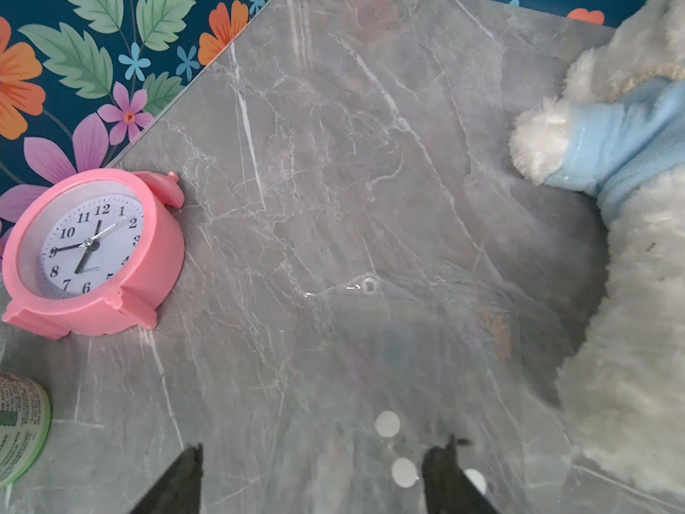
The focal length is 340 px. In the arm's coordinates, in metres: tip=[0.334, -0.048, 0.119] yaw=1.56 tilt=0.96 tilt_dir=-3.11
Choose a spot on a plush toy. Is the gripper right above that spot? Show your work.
Plush toy: at (680, 131)
Spot straight below the gripper: (330, 465)
Offset right in the image ≈ 0.177 m
Offset up in the image ≈ 0.135 m
Image right, in the arm's axes = (cos(yaw), sin(yaw)) = (cos(1.56), sin(1.56)) = (0.011, 1.000)
Image up, in the arm's axes = (-sin(yaw), cos(yaw)) = (-1.000, 0.011)
Move = offset right × image right + offset up × image up = 0.177 × (0.011, 1.000) + 0.135 × (-1.000, 0.011) = (-0.133, 0.178) m
Goal = tip + move = (0.334, -0.048) + (-0.133, 0.178) = (0.201, 0.130) m
Distance to move = √((-0.133)² + 0.178²) = 0.222 m
Lined up (within 0.02 m)? 0.222 ≥ 0.02, so no
